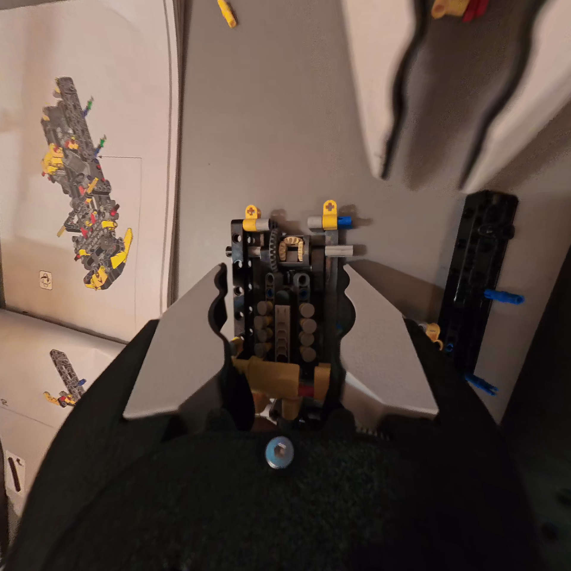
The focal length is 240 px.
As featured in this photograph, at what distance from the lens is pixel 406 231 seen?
145 mm

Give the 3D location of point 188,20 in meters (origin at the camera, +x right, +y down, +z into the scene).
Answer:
(-0.065, -0.178, 0.161)

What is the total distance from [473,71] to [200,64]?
0.541 ft

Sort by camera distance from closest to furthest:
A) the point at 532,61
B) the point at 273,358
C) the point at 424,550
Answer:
the point at 424,550 < the point at 532,61 < the point at 273,358

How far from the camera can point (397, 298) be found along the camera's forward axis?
5.96 inches

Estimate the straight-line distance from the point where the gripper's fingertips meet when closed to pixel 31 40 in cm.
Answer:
27.5

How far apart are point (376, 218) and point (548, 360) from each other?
0.119 meters

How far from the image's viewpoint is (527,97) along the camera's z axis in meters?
0.070

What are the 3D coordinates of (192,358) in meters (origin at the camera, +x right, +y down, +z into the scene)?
(-0.029, 0.023, 0.075)

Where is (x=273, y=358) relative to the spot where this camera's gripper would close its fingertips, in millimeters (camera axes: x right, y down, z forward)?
(-7, 55, -20)

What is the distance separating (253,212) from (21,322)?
241 millimetres

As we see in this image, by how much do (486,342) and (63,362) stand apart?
31.7cm

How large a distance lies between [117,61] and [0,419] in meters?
0.361

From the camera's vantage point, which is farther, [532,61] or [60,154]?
[60,154]

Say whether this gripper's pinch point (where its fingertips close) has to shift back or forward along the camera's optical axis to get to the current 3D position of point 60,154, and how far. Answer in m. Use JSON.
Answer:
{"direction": "forward", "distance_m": 0.047}

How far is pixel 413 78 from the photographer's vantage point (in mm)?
134

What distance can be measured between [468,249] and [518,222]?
3.5 cm

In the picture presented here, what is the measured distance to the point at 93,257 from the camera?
0.204m

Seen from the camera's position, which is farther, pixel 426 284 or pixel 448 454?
pixel 426 284

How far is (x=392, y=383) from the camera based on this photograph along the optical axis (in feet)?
0.222

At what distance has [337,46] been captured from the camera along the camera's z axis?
0.141 m

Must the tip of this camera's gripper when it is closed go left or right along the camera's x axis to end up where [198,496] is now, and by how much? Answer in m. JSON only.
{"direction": "left", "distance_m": 0.016}

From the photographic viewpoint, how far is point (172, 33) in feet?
0.521

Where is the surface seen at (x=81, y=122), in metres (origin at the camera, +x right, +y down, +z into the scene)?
(-0.162, -0.130, 0.191)

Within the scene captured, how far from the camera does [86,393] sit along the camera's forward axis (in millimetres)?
64

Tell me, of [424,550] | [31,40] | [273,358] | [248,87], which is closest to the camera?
[424,550]

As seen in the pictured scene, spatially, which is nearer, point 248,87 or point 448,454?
point 448,454
